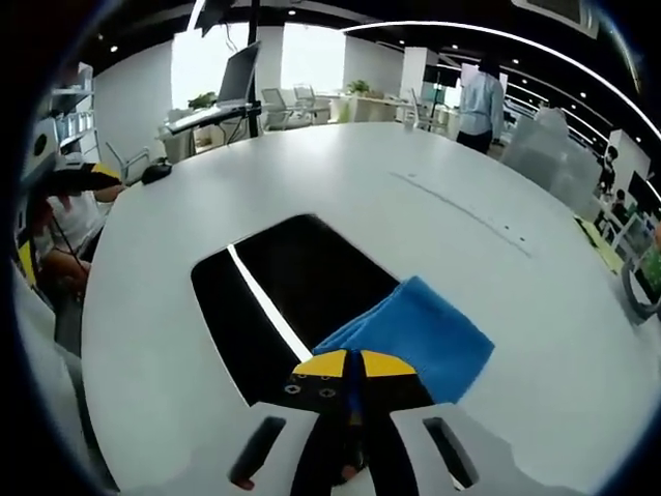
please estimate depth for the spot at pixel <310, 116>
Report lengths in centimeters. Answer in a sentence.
Relative to the camera, the spot at pixel <310, 116> sits at a depth of 347.1 cm.
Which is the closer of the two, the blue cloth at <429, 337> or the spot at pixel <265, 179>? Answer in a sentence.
Measured from the camera, the closer of the blue cloth at <429, 337> and the spot at pixel <265, 179> is the blue cloth at <429, 337>.
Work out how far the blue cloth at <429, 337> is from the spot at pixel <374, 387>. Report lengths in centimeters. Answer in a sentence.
From the blue cloth at <429, 337> to the spot at pixel <374, 387> it is 6.9 cm.
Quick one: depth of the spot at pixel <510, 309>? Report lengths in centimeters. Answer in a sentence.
The spot at pixel <510, 309> has a depth from the camera of 16.4 cm.
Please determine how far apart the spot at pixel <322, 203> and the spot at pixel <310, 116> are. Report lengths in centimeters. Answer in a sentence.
The actual distance between the spot at pixel <322, 203> and the spot at pixel <310, 116> is close to 396.5 cm.
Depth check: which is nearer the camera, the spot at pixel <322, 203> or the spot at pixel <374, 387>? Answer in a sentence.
Of the spot at pixel <322, 203> and the spot at pixel <374, 387>, the shallower in depth is the spot at pixel <374, 387>.
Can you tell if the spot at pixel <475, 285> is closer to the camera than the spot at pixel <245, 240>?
Yes
